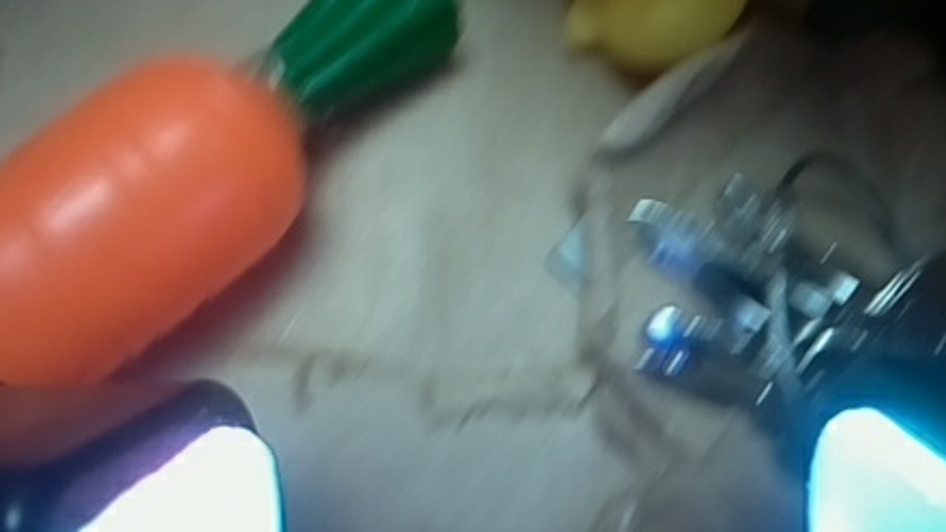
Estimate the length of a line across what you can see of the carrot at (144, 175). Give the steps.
Actual size ≈ 2.7 cm
Edge pixels: (88, 99), (227, 285)
Apparent size = √((227 − 88)² + (285 − 99)²) = 232 px
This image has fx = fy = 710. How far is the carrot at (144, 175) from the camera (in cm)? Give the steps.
Depth = focal length × actual size / apparent size = 710 × 2.7 / 232 = 8.3 cm
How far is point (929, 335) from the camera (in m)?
0.109
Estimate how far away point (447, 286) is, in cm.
10.6
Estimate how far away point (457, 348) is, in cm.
10.3
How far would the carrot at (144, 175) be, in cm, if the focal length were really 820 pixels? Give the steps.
Depth = focal length × actual size / apparent size = 820 × 2.7 / 232 = 9.5 cm
